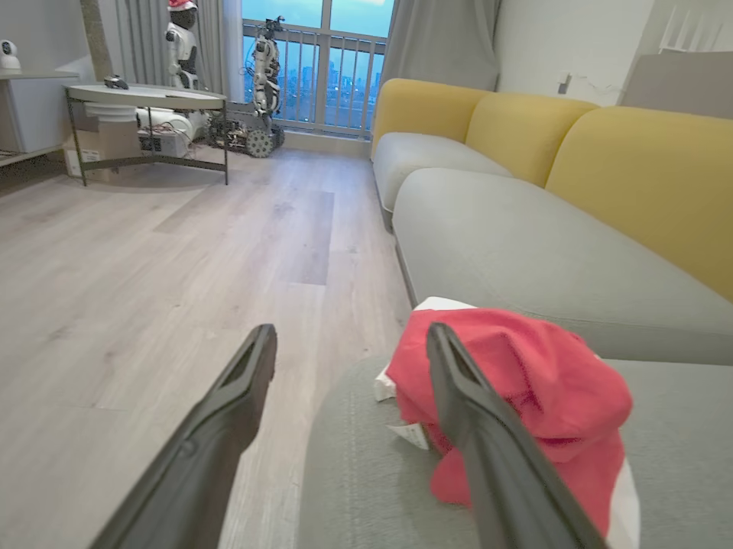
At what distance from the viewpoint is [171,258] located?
4.396ft

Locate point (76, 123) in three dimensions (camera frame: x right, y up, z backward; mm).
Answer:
(-1456, 760, -1839)

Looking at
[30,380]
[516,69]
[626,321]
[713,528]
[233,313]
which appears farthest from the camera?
[516,69]

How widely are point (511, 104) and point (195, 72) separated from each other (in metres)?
2.441

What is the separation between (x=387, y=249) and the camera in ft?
5.462

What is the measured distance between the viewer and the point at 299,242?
1621mm

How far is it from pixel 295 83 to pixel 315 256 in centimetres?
268.8

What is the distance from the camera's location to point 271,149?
10.299ft

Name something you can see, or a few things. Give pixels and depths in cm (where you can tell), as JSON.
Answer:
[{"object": "clothing", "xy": [540, 380]}, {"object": "low table", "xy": [146, 98], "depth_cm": 179.0}]

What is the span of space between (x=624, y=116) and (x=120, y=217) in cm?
193.7

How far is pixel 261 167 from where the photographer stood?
2.716 m

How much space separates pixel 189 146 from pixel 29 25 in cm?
115.4

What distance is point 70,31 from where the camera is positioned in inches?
90.32

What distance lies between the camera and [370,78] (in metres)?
3.521

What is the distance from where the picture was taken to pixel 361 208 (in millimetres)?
2157

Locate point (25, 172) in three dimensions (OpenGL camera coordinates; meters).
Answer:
(-1.853, 0.554, -1.971)

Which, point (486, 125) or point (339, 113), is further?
point (339, 113)

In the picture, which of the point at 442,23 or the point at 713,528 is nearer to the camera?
the point at 713,528
